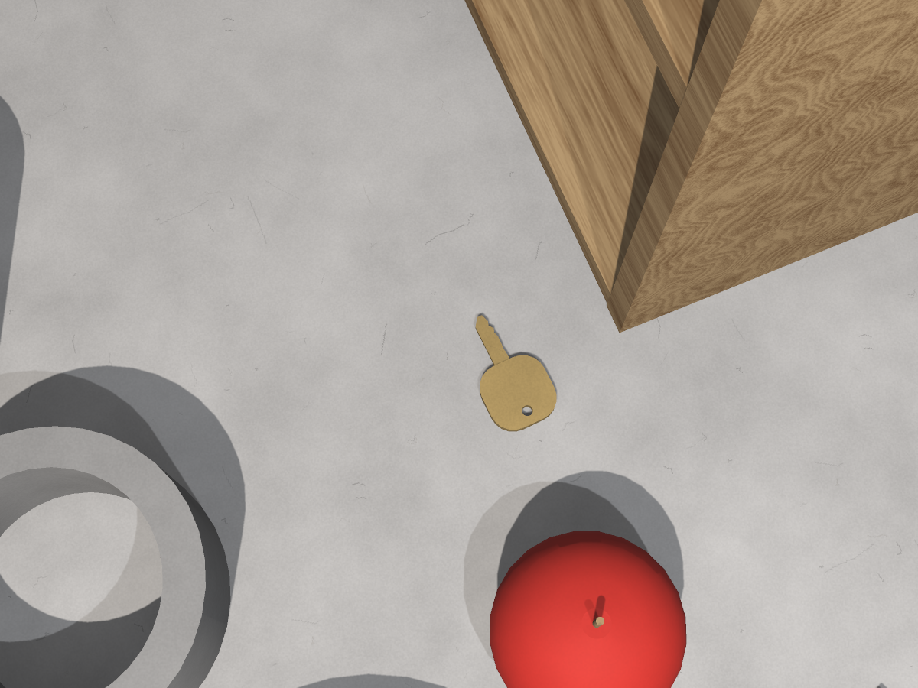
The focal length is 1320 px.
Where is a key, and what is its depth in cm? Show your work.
Pixel: (513, 384)
Endpoints: (479, 317), (533, 424)
Apparent size = sqrt((533 - 479)^2 + (424 - 317)^2) = 120 px
Real size ≈ 4.5 cm
Depth = focal length * real size / apparent size = 1320 * 4.5 / 120 = 49.5 cm
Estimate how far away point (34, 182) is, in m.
0.501
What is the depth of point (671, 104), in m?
0.499
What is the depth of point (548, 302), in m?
0.489
